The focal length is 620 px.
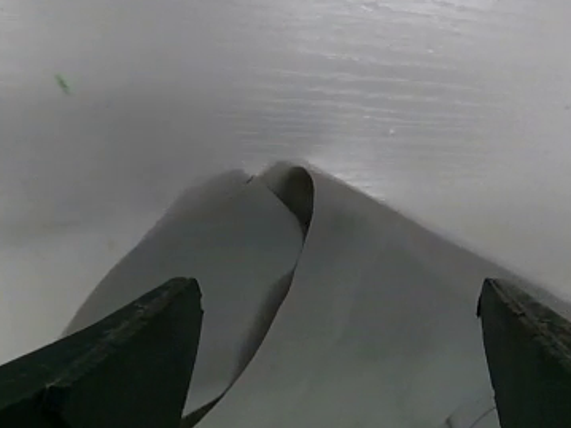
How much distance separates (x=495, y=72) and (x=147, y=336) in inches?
5.28

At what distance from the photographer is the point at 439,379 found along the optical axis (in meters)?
0.232

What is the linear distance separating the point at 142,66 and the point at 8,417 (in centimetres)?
10.5

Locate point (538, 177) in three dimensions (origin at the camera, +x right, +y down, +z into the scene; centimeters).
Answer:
(8.9, -1.3, 21.1)

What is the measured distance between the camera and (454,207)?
0.675 feet

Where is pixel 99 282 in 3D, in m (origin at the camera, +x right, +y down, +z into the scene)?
(-0.051, 0.019, 0.181)

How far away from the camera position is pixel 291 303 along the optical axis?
0.660ft

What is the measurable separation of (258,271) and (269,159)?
0.117 ft

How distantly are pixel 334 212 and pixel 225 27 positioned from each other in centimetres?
6.4

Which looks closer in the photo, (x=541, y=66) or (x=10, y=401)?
(x=10, y=401)

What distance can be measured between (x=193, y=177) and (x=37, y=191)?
0.129 feet

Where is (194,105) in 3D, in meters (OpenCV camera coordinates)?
(-0.024, -0.029, 0.170)

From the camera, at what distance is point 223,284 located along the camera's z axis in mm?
192

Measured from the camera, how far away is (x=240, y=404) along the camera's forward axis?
0.210 meters

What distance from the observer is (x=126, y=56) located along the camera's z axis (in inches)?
6.35

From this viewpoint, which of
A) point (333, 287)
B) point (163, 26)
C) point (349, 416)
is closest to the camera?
point (163, 26)

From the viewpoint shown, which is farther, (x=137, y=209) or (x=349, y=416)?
(x=349, y=416)

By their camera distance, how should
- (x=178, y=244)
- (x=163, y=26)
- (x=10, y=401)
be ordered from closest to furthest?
(x=10, y=401), (x=163, y=26), (x=178, y=244)

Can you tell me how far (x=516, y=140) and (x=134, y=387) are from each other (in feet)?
0.483

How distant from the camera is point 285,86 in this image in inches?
6.88

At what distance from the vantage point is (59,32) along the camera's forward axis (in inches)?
6.11

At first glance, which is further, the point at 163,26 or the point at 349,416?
the point at 349,416

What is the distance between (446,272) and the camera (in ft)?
0.705
